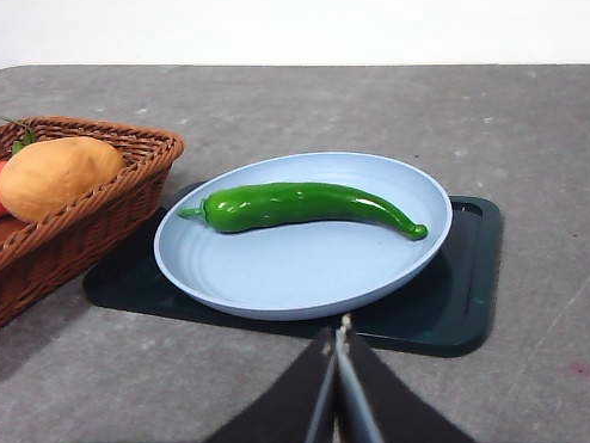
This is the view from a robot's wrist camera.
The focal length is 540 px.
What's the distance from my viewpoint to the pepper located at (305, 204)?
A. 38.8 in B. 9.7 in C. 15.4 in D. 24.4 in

C

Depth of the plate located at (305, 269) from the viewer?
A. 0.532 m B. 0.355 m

B

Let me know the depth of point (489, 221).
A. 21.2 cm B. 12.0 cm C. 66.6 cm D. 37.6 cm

D

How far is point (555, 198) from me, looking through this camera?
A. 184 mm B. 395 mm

B

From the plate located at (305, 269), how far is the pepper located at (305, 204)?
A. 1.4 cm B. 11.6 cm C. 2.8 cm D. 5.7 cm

D

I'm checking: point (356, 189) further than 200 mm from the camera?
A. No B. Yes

B

